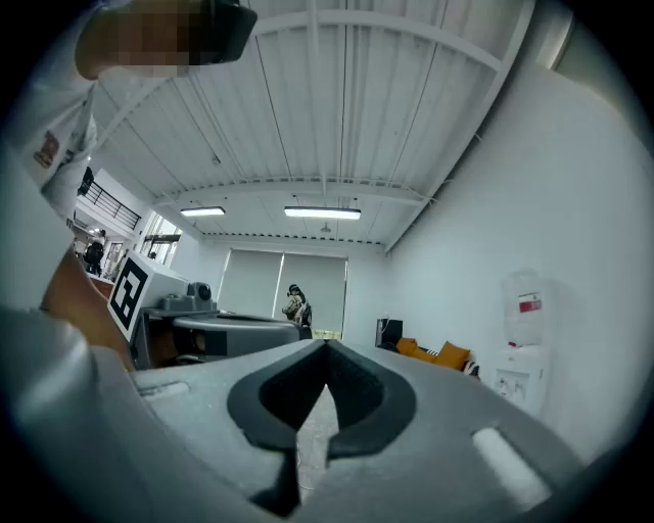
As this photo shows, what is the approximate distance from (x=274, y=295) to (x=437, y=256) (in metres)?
3.671

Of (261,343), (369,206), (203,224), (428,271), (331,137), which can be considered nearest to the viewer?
(261,343)

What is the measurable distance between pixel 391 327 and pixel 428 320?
93.9cm

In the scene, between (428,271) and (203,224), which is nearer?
(428,271)

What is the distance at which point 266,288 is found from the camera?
12.886ft

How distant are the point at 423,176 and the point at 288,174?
1966mm

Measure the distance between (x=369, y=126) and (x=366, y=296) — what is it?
11.046 feet

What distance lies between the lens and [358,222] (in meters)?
3.162

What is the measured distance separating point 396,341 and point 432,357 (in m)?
1.251

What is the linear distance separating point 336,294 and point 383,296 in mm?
1178

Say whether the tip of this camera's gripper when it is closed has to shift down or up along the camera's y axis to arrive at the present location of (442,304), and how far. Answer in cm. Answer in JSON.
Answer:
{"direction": "down", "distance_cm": 50.1}

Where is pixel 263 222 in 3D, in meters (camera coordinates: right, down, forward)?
(-1.559, -0.954, 3.470)

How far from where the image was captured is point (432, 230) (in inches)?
81.69

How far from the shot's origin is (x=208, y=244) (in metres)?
4.302

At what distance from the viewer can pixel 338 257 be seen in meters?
4.135

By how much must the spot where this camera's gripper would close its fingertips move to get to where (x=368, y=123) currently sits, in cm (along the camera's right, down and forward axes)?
(43.9, -155.3, 119.6)

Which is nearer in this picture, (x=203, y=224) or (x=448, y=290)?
(x=448, y=290)

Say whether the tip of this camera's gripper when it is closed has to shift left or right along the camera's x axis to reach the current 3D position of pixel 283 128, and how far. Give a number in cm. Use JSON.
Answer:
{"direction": "left", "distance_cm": 51.0}

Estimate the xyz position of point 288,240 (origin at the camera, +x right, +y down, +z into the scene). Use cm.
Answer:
(-108.4, -58.7, 412.4)

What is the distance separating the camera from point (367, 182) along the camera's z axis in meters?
2.119

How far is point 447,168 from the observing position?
55.52 inches

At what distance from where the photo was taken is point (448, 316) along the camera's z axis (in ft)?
5.084

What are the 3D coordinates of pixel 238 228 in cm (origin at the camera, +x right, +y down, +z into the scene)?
(-245.5, -92.4, 383.0)

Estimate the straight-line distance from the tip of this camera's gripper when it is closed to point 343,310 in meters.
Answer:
3.797

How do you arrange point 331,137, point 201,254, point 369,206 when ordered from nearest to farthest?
point 331,137
point 369,206
point 201,254

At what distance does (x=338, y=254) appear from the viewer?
4.095 meters

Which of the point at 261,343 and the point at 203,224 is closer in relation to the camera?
the point at 261,343
